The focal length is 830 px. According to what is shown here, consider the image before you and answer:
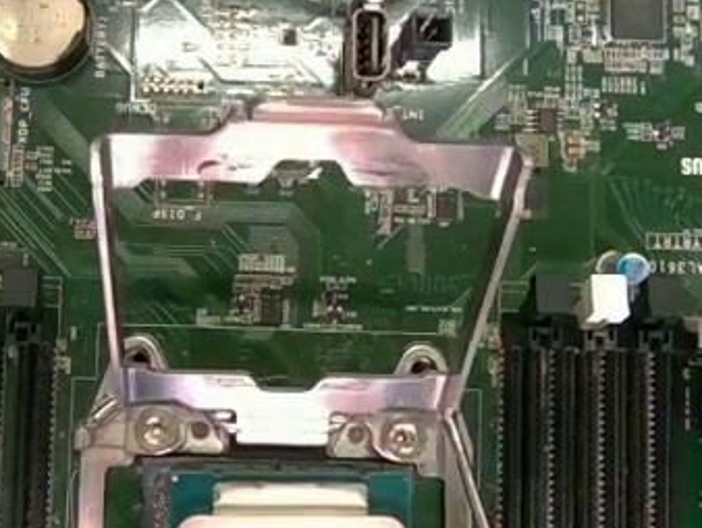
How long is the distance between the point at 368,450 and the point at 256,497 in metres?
0.023

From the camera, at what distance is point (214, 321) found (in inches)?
6.31

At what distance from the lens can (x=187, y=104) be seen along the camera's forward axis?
163mm

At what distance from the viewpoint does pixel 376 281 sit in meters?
0.166

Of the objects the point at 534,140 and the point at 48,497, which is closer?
the point at 48,497

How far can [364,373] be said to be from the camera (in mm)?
164

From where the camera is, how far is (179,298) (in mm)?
159

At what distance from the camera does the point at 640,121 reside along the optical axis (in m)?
0.177

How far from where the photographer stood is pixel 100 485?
152mm

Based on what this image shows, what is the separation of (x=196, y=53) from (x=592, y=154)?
8.3cm

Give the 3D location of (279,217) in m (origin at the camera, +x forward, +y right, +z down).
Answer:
(0.164, -0.014, -0.009)

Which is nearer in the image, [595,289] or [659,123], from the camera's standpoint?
[595,289]

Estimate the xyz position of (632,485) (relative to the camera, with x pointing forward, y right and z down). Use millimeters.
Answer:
(167, 53, 42)

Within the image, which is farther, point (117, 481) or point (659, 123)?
point (659, 123)

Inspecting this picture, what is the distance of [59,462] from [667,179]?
0.439 feet

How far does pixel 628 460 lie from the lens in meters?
0.167

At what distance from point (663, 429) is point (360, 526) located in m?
0.064

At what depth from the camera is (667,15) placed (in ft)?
0.590

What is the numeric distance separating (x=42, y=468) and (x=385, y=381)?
0.067 metres

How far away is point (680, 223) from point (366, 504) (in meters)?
0.085

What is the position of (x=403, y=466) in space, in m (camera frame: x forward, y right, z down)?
(0.159, 0.010, 0.038)
